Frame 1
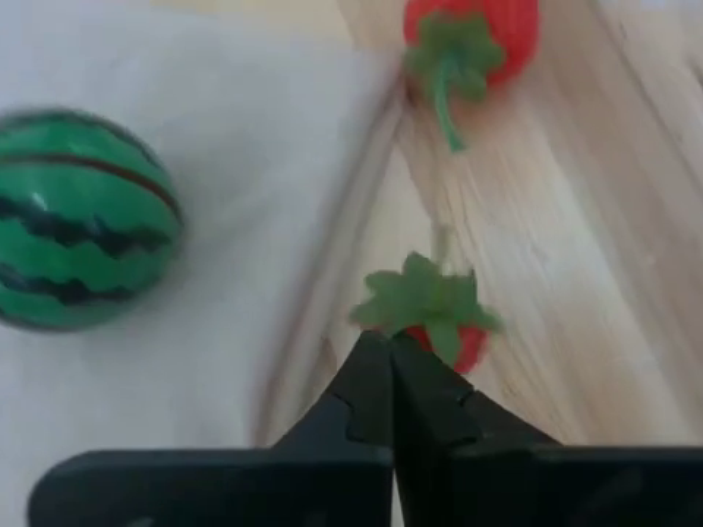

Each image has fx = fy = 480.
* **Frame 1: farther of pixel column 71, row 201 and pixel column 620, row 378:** pixel column 620, row 378
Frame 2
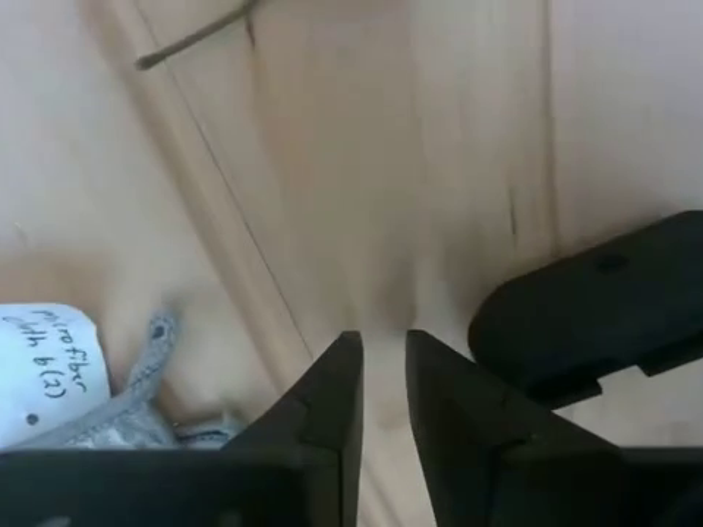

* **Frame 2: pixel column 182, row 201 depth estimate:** 9.1 cm
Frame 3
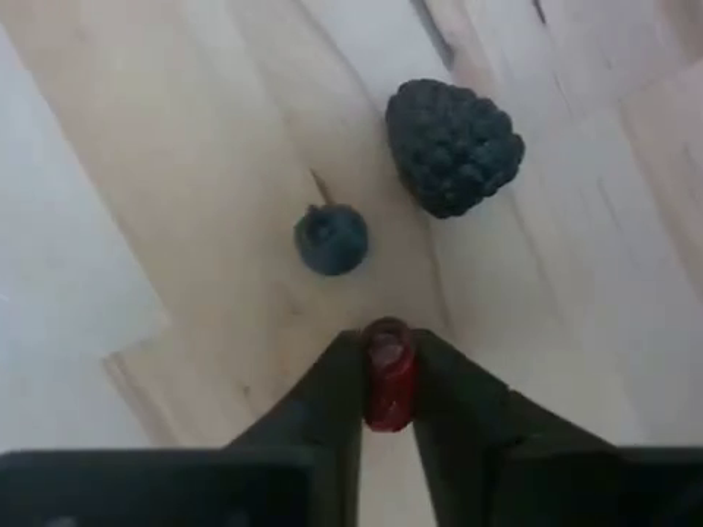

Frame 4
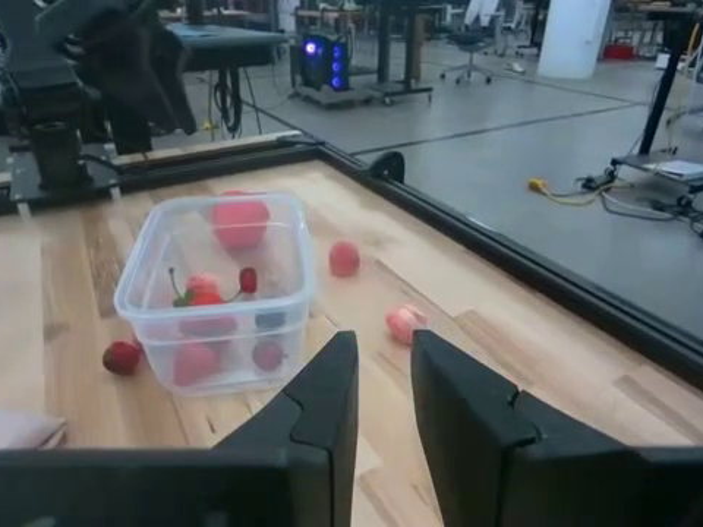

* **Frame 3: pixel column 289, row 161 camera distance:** 9.6 cm
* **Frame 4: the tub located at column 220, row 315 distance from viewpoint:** 27.2 cm
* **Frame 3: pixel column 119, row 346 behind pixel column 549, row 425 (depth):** 3.9 cm
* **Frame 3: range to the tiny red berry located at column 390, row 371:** 9.0 cm
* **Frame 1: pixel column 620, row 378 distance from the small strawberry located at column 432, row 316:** 5.7 cm
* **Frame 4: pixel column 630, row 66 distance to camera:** 585.9 cm
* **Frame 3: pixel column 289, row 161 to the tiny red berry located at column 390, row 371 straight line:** 4.6 cm
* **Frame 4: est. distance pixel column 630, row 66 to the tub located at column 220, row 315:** 701.1 cm
